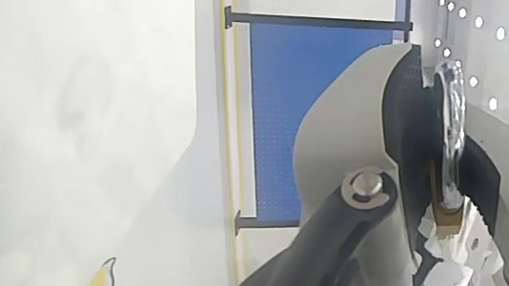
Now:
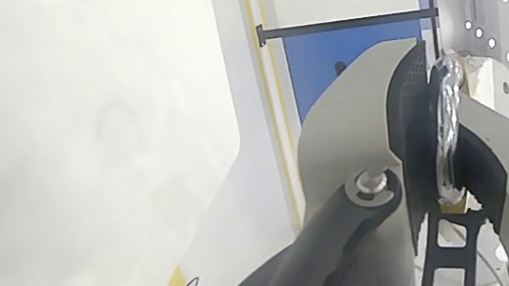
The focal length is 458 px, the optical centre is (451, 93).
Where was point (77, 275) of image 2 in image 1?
[11, 254]
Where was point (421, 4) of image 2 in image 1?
[397, 15]
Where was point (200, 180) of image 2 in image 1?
[150, 165]
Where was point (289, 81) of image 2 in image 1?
[248, 69]
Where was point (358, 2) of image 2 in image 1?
[335, 2]
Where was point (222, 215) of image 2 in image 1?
[153, 196]
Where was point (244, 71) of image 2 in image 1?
[206, 54]
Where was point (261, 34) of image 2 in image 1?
[229, 16]
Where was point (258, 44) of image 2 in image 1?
[224, 26]
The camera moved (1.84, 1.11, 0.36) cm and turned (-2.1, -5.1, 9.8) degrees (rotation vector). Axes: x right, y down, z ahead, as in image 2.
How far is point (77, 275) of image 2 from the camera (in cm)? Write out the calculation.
Match in image 1: (11, 254)
Lens distortion: too large to triangulate
Estimated depth ≈ 27.6 cm
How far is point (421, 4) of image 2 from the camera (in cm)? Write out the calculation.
Match in image 1: (397, 15)
Lens distortion: small
Corrected for the turn = (397, 15) rotated by (2.1, 5.1, -9.8) degrees = (424, 5)
Shift in x = 424 - 421 = 3 px, too small to triangulate
Estimated depth ≈ 318.1 cm
